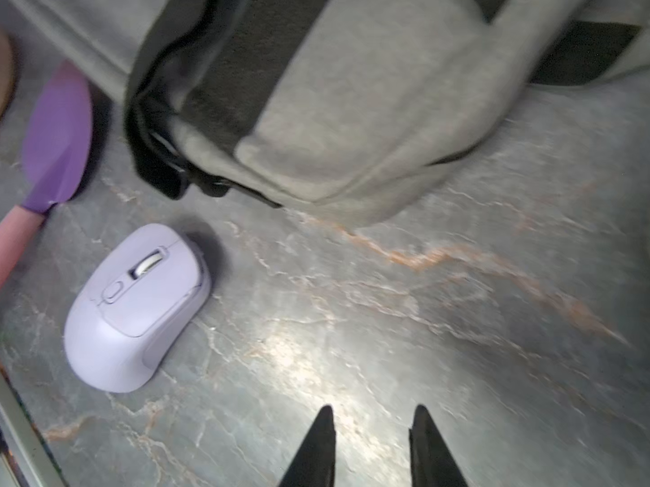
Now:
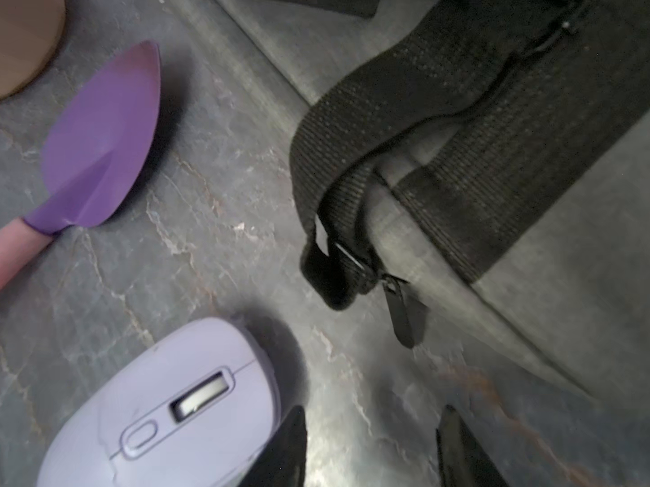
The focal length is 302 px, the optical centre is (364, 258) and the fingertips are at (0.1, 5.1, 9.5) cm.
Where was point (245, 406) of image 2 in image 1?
[176, 266]
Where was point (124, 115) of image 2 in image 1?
[71, 115]
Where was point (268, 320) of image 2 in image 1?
[195, 225]
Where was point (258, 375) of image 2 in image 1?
[183, 247]
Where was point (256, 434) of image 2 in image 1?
[187, 280]
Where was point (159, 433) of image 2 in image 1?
[124, 287]
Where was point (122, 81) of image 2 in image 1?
[63, 91]
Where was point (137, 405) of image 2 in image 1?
[109, 276]
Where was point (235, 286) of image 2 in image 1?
[170, 210]
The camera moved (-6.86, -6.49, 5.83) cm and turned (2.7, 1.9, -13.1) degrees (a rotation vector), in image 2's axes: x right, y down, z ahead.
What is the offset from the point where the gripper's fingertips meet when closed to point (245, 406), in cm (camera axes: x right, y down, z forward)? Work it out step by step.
Match in image 1: (176, 266)
Lens distortion: small
Corrected for the turn = (176, 266) rotated by (-2.7, -1.9, 13.1) degrees = (164, 236)
Shift in y = 236 - 406 = -170 px
Pixels from centre = 236 - 258 = -22 px
Depth = (focal length * move down - pixels from centre * move ahead) / shift = (302 * (-6.49) - (-22) * 5.83) / (-170) = (-1959.98 - (-128.26)) / (-170) = -1831.72 / (-170) = 10.8 cm
Right of the camera ≈ -4.3 cm
Down from the camera ≈ 4.9 cm
From the fingertips = (right, down, depth) - fingertips = (-4.3, 4.9, 10.8) - (0.1, 5.1, 9.5) = (-4.4, -0.2, 1.3) cm
Would the fingertips close on that exact spot? maybe
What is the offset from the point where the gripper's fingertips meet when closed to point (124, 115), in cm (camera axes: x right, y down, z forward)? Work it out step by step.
Match in image 1: (71, 115)
Lens distortion: small
Corrected for the turn = (71, 115) rotated by (-2.7, -1.9, 13.1) degrees = (98, 64)
Shift in y = 64 - 115 = -51 px
Pixels from centre = 64 - 258 = -194 px
Depth = (focal length * move down - pixels from centre * move ahead) / shift = (302 * (-6.49) - (-194) * 5.83) / (-51) = (-1959.98 - (-1131.02)) / (-51) = -828.96 / (-51) = 16.3 cm
Right of the camera ≈ -13.0 cm
Down from the camera ≈ -7.2 cm
From the fingertips = (right, down, depth) - fingertips = (-13.0, -7.2, 16.3) - (0.1, 5.1, 9.5) = (-13.1, -12.3, 6.8) cm
Would the fingertips close on that exact spot? no
